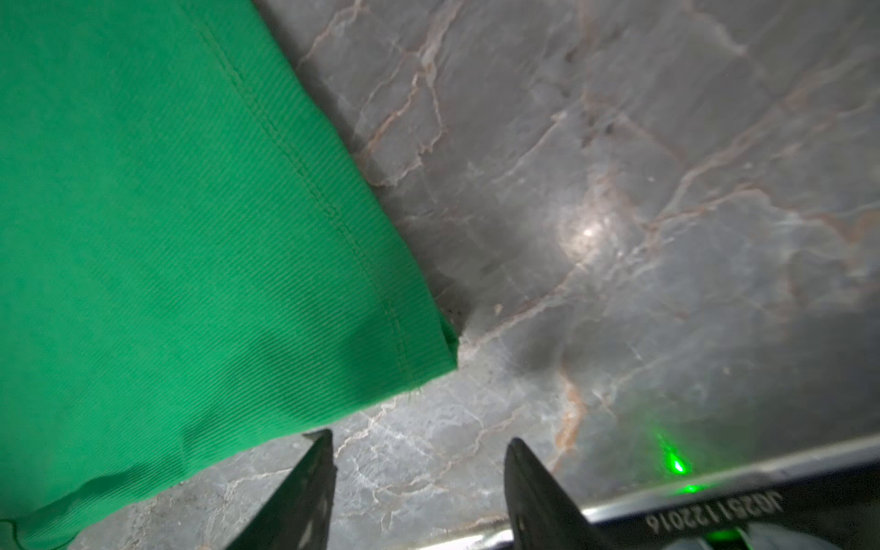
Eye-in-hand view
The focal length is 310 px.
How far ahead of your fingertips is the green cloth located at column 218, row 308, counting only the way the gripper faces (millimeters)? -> 44 mm
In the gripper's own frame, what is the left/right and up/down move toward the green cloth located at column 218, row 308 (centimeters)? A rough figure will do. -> Left by 8 cm; up by 2 cm
